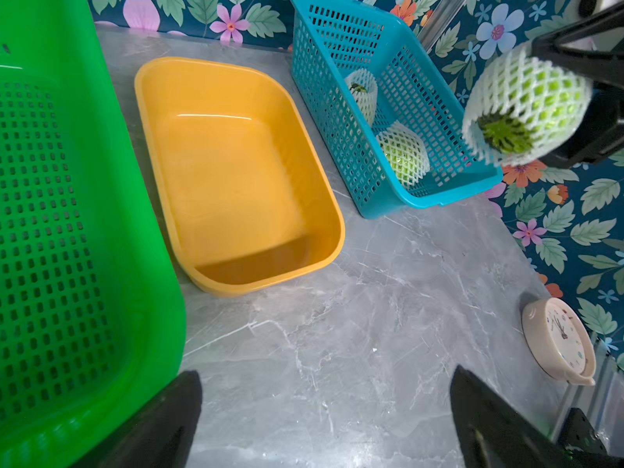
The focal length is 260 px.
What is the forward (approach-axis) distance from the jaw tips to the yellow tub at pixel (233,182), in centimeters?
~24.5 cm.

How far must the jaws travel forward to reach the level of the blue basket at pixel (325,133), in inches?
~14.1 in.

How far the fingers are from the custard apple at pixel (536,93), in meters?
~0.224 m.

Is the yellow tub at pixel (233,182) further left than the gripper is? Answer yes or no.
Yes.

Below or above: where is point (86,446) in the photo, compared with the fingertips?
Below.

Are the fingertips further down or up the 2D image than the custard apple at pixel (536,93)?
Down.

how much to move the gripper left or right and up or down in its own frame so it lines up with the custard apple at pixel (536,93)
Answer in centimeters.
14.6 cm right; 8.9 cm up.

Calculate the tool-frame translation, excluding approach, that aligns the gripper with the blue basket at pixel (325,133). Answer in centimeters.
0.8 cm left; 3.7 cm up.

